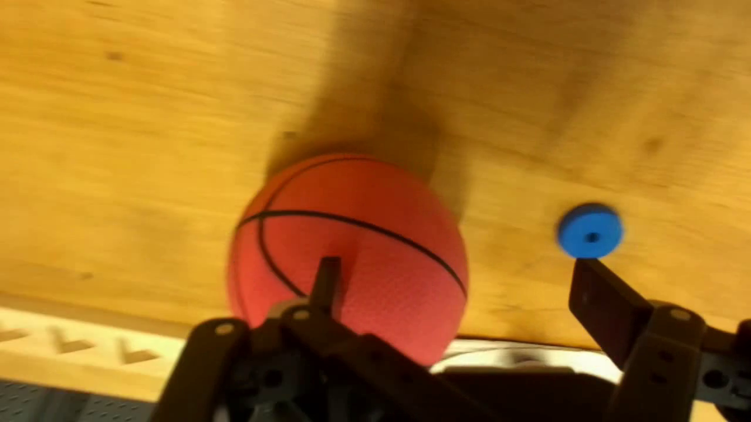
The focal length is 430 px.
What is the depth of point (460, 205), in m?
0.267
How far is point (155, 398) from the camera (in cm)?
39.6
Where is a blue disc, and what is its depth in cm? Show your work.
Location: (590, 227)
Endpoints: (558, 230), (622, 230)
Apparent span = 622 - 558 = 64 px
Actual span ≈ 3.8 cm
Depth = focal length * actual span / apparent span = 430 * 3.8 / 64 = 25.5 cm
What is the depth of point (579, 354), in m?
0.331
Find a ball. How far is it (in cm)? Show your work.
Location: (342, 207)
Endpoints: (238, 225), (467, 276)
Apparent span = sqrt((467 - 238)^2 + (276 - 225)^2) = 235 px
Actual span ≈ 10.6 cm
Depth = focal length * actual span / apparent span = 430 * 10.6 / 235 = 19.4 cm
